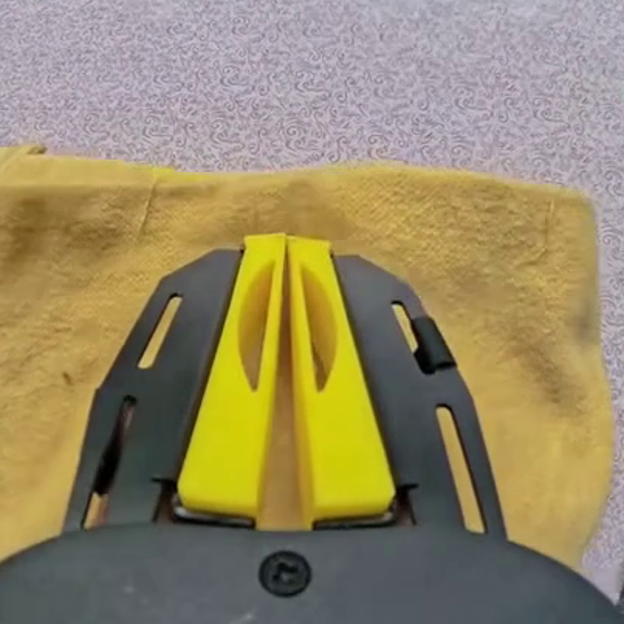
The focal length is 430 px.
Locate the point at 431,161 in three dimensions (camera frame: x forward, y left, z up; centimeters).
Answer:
(24.5, -7.3, 8.8)

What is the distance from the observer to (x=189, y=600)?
47 mm

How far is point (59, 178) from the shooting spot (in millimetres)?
186

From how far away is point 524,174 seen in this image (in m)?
0.246

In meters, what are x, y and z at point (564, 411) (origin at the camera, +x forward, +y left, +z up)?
(0.201, -0.128, -0.054)

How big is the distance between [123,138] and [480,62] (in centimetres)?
25.4

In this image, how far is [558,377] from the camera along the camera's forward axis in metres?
0.199

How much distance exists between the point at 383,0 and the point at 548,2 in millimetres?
124

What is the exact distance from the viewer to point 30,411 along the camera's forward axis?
0.655 ft

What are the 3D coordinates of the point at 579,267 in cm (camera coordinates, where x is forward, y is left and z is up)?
(19.2, -13.2, 1.8)

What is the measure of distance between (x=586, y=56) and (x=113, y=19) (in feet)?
1.180

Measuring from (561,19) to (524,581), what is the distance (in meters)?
0.334

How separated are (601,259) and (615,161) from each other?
0.067 meters

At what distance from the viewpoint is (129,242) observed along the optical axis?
0.635 ft

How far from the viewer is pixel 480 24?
0.241 meters

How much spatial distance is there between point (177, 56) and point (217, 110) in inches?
2.28

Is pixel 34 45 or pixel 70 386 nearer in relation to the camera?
pixel 70 386

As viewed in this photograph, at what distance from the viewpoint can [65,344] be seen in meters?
0.197

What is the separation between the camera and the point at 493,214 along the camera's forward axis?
0.616 feet

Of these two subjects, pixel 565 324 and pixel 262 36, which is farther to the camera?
pixel 262 36

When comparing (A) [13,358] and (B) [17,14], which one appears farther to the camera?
(B) [17,14]
